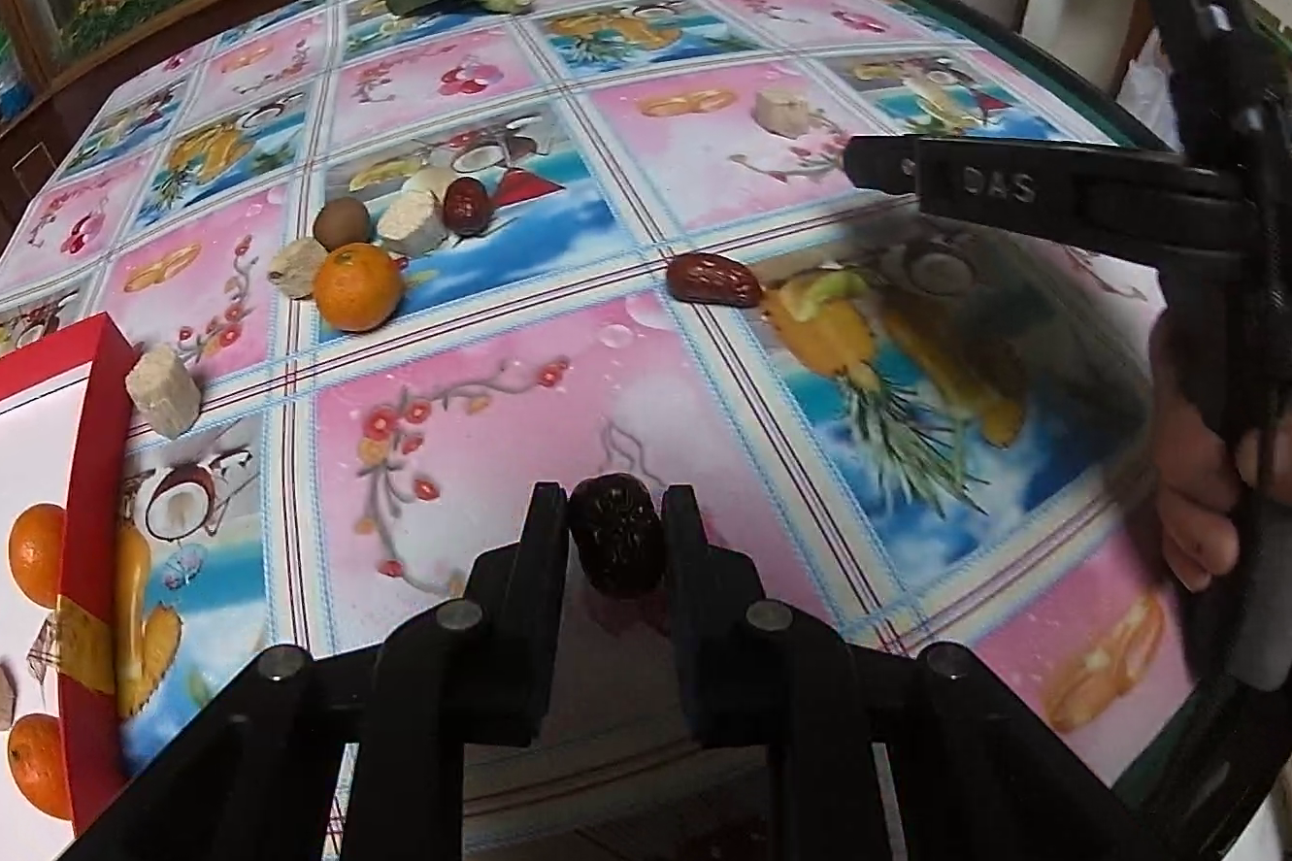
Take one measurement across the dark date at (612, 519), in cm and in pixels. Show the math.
Real size ≈ 2.5 cm
Opposite edges: (597, 476), (640, 595)
Size in the image = √((640 − 597)² + (595 − 476)²) = 127 px
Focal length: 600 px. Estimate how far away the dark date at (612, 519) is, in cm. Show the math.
Depth = focal length × real size ÷ size in the image = 600 × 2.5 ÷ 127 = 11.8 cm
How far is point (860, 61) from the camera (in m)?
0.324
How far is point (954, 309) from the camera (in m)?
0.191
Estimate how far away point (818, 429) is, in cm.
16.5
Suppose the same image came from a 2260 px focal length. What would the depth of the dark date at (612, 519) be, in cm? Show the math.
Depth = focal length × real size ÷ size in the image = 2260 × 2.5 ÷ 127 = 44.5 cm
